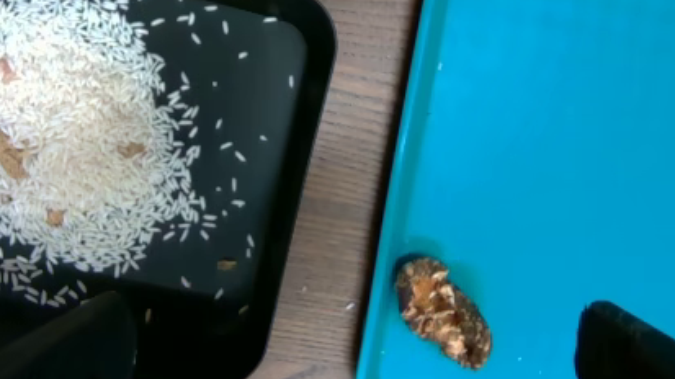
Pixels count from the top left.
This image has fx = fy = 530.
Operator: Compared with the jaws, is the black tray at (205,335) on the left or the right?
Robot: left
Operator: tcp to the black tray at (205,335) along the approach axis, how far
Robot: about 13 cm
